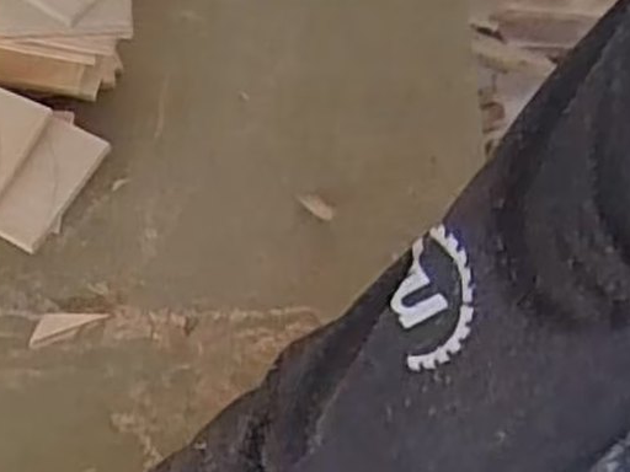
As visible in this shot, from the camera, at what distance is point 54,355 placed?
63.4 centimetres

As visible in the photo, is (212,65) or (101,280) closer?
(101,280)

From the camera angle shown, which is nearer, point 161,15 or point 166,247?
point 166,247

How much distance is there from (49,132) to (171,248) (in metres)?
0.12

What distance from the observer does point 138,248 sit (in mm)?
681

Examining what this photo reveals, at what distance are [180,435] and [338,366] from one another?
0.955ft

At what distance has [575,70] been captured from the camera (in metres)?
0.30

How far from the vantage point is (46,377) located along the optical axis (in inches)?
24.66

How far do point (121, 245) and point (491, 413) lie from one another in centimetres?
41.6

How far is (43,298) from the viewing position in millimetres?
651

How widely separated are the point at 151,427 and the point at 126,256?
0.13m

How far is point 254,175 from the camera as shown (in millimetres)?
723

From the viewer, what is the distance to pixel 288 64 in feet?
2.55

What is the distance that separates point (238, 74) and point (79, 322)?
9.75 inches

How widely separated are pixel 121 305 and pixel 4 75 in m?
0.20

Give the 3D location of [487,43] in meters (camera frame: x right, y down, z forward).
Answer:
(0.265, -0.306, 1.566)

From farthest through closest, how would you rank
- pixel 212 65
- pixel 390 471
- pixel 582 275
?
pixel 212 65, pixel 390 471, pixel 582 275

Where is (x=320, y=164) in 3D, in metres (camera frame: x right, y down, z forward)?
(0.002, -0.054, 0.730)

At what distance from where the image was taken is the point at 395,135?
750 mm

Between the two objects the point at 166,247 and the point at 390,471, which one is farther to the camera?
the point at 166,247

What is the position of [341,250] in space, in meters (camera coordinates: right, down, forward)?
(0.016, 0.009, 0.696)

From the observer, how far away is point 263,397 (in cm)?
39.5

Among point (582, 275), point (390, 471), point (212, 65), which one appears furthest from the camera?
point (212, 65)
